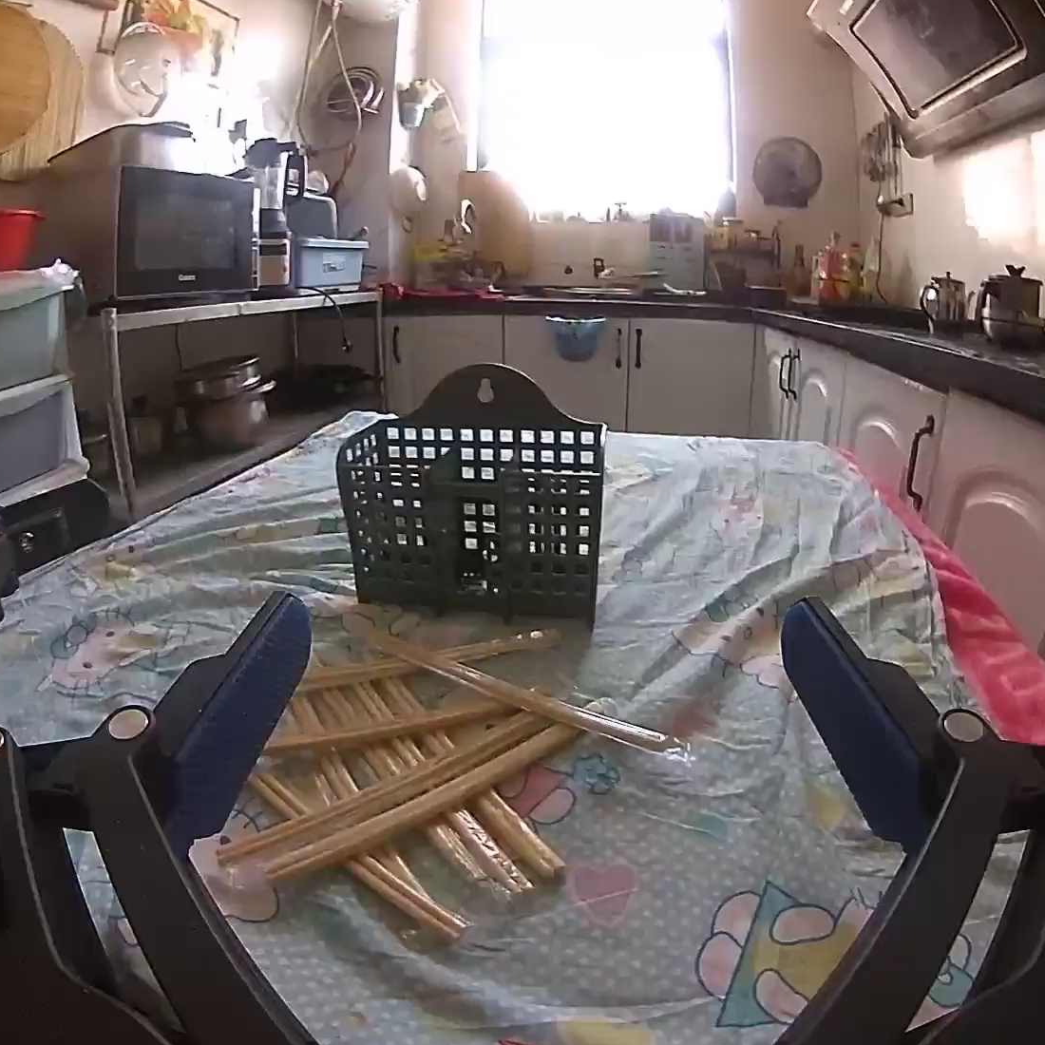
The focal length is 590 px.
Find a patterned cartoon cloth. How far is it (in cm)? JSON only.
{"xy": [728, 868], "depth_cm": 18.2}
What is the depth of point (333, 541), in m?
0.486
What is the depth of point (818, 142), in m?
2.010
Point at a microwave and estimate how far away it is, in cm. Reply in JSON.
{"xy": [147, 234], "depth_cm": 86.6}
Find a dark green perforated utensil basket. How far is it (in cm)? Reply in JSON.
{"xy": [474, 499], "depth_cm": 36.8}
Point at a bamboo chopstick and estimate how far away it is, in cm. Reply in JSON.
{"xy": [337, 846], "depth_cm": 18.1}
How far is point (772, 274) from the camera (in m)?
2.116
